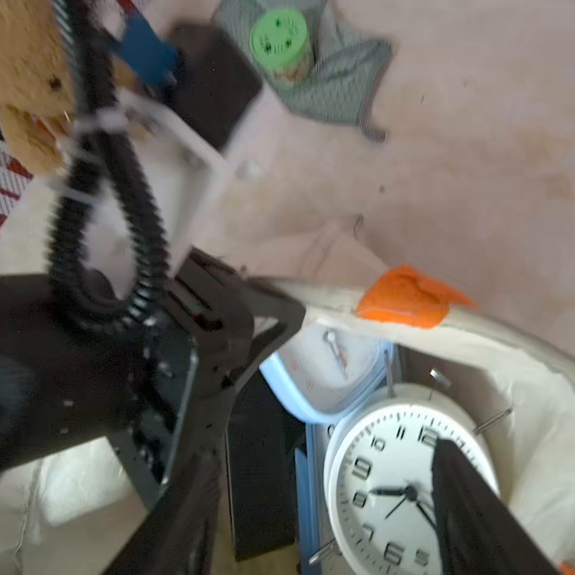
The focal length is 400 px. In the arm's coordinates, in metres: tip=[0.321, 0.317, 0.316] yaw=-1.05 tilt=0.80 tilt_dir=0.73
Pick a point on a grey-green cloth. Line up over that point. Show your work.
Grey-green cloth: at (337, 73)
Spot straight below the gripper: (387, 410)
Gap right in the picture ≈ -0.042 m
Gap up in the picture ≈ 0.346 m
Picture right, in the arm's axes = (cos(yaw), sin(yaw)) = (cos(-1.05), sin(-1.05)) = (0.498, -0.867)
Picture up, in the arm's axes = (-sin(yaw), cos(yaw)) = (0.867, 0.498)
Move = gap right · picture right + gap up · picture up = -0.042 · (0.498, -0.867) + 0.346 · (0.867, 0.498) = (0.279, 0.209) m
Goal = tip + move = (0.321, 0.317) + (0.279, 0.209) = (0.600, 0.526) m
Distance to move = √(0.279² + 0.209²) = 0.349 m
Lined up already (within 0.02 m)? 0.349 ≥ 0.02, so no
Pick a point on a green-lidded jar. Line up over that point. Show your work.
Green-lidded jar: at (281, 42)
Spot straight below the gripper: (387, 410)
Gap right in the picture ≈ -0.099 m
Gap up in the picture ≈ 0.362 m
Picture right, in the arm's axes = (cos(yaw), sin(yaw)) = (cos(-1.05), sin(-1.05)) = (0.498, -0.867)
Picture up, in the arm's axes = (-sin(yaw), cos(yaw)) = (0.867, 0.498)
Move = gap right · picture right + gap up · picture up = -0.099 · (0.498, -0.867) + 0.362 · (0.867, 0.498) = (0.265, 0.266) m
Goal = tip + move = (0.321, 0.317) + (0.265, 0.266) = (0.586, 0.583) m
Distance to move = √(0.265² + 0.266²) = 0.375 m
Lined up already (within 0.02 m)? 0.375 ≥ 0.02, so no
